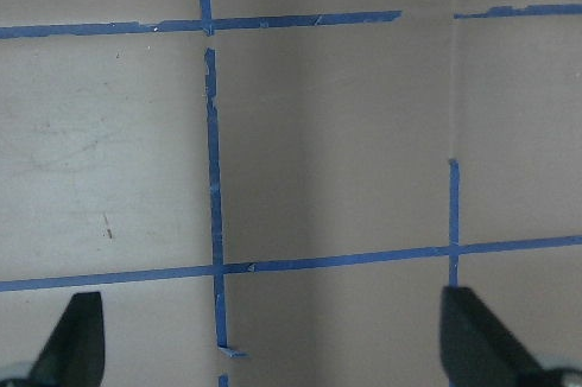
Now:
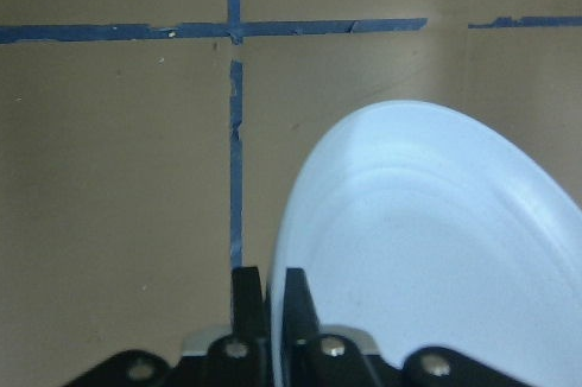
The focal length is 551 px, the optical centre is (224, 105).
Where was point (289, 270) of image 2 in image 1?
on the gripper
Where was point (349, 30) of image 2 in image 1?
[314, 23]
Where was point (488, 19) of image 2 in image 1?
[480, 9]
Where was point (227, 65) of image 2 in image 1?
[201, 51]
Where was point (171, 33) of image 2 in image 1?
[155, 28]
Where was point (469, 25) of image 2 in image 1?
[455, 15]
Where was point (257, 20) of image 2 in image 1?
[226, 17]
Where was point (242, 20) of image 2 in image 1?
[214, 17]
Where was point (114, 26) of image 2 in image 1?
[113, 24]
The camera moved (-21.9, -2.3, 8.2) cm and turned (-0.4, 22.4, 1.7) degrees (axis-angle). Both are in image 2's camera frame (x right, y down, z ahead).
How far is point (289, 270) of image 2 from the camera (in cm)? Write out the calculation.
Same point in image 1: it moves with the camera, so can't triangulate
Depth by eye ≈ 15.4 cm
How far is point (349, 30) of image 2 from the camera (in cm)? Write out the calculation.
Same point in image 1: (314, 23)
Lens distortion: small
Corrected for the turn = (314, 23) rotated by (0.4, -22.4, -1.7) degrees = (93, 18)
Parallax in x = 93 − 349 = -256 px
Pixels from centre = 93 − 224 = -131 px
Depth = (focal length × move right − pixels from centre × move ahead) ÷ parallax = (551 × (-21.9) − (-131) × 8.2) ÷ (-256) = (-12066.9 − (-1074.2)) ÷ (-256) = -10992.7 ÷ (-256) = 42.9 cm
